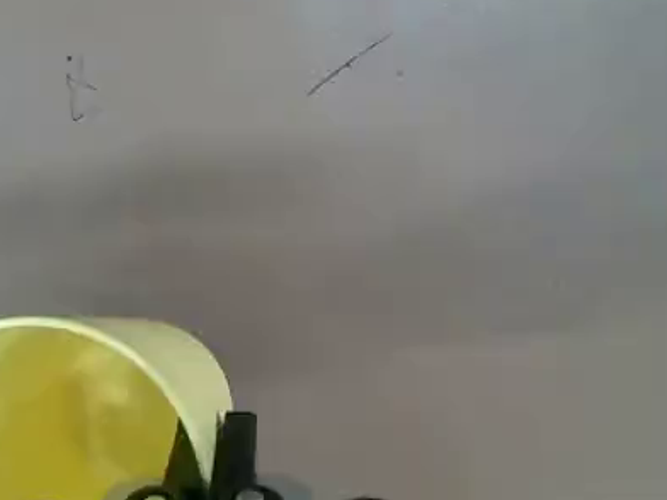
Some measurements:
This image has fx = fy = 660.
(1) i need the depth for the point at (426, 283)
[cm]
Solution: 33.2 cm
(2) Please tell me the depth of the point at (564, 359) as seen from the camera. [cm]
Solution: 34.3 cm
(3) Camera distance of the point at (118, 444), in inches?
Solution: 8.0 in
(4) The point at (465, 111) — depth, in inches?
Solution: 12.2 in
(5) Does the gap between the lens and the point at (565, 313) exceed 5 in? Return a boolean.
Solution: True
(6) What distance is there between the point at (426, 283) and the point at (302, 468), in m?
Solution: 0.122 m
